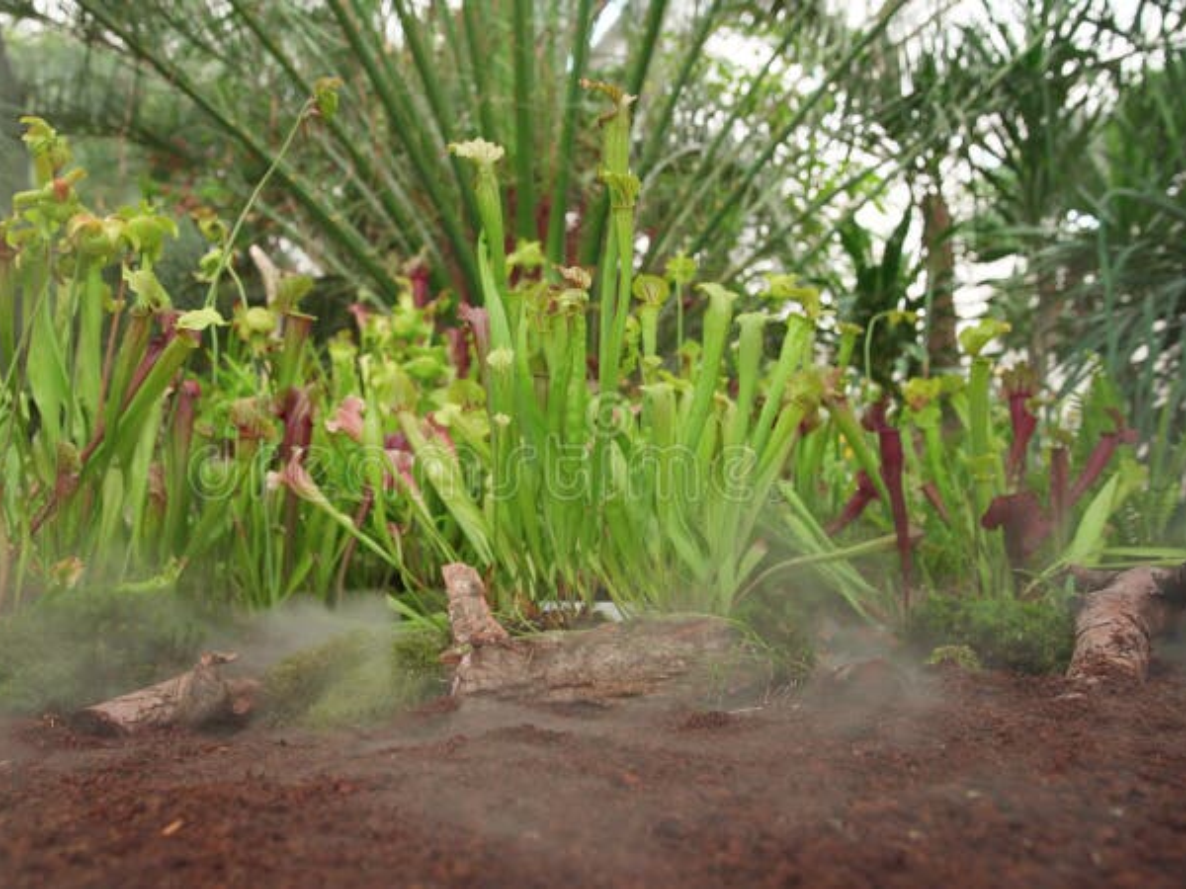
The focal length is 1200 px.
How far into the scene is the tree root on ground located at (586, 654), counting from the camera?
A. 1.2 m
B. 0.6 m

A.

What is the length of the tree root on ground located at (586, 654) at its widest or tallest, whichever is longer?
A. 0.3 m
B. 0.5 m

A.

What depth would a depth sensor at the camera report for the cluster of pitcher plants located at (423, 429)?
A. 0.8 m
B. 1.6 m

B.

